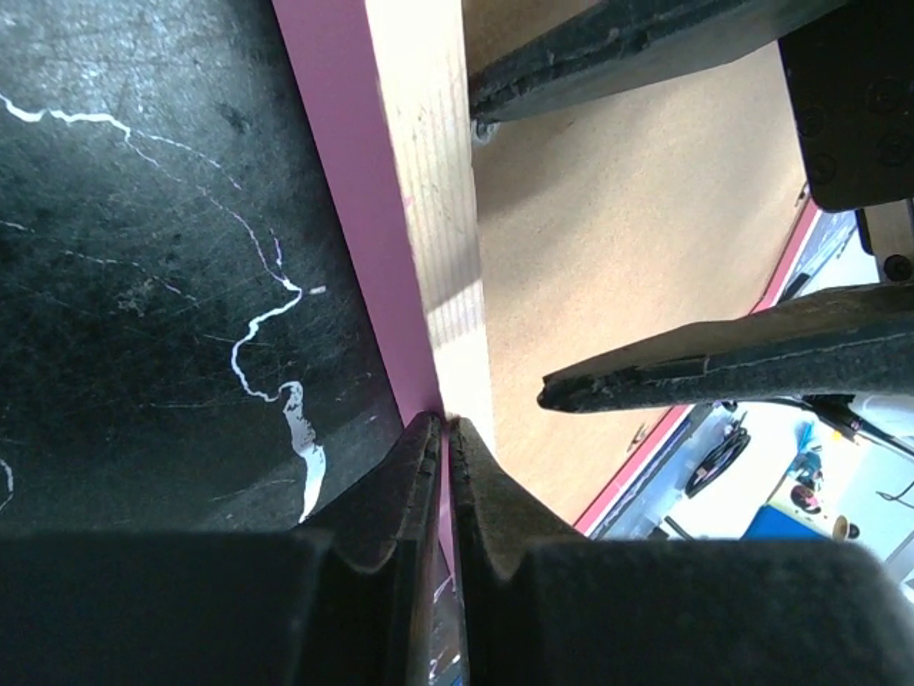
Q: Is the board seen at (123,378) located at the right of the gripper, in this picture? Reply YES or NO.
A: NO.
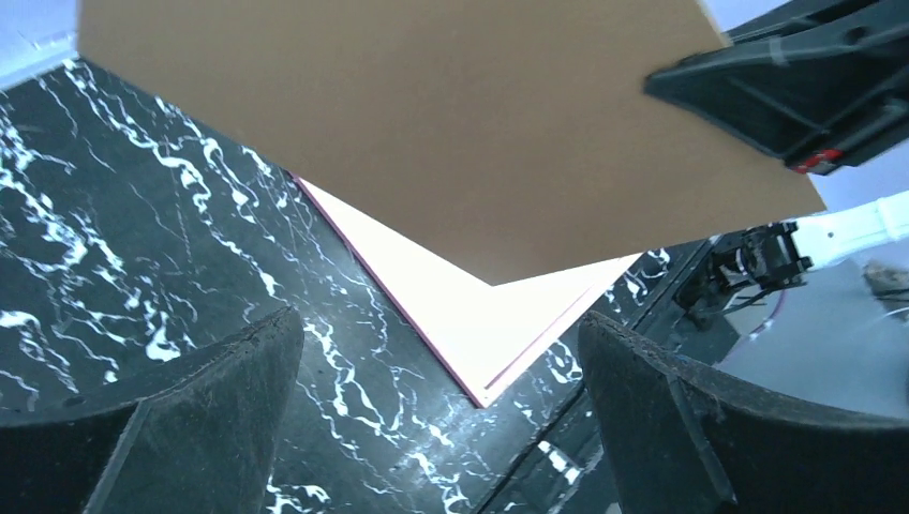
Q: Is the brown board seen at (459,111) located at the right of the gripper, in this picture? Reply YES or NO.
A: YES.
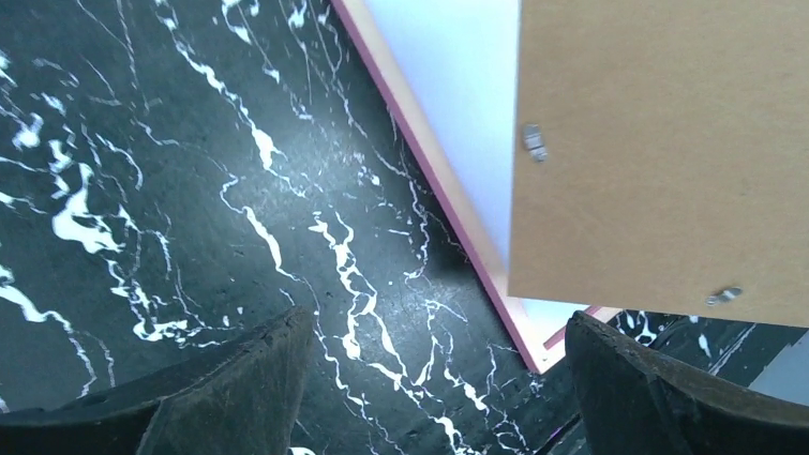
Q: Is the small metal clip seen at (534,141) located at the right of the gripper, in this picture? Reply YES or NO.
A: YES.
